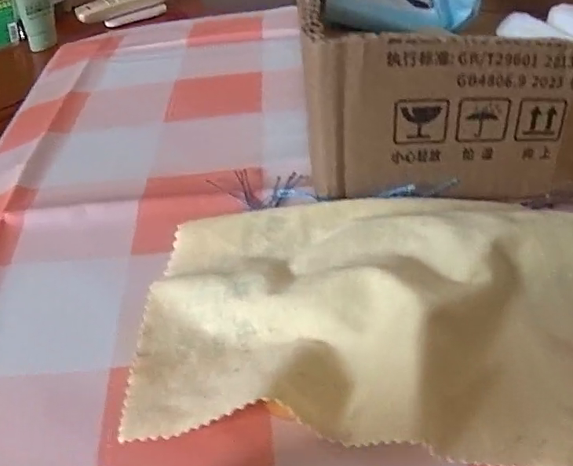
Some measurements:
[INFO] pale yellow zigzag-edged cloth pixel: (x=368, y=326)
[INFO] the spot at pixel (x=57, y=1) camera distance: 70.1 centimeters
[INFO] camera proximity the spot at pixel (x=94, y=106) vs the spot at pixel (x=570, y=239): The spot at pixel (x=570, y=239)
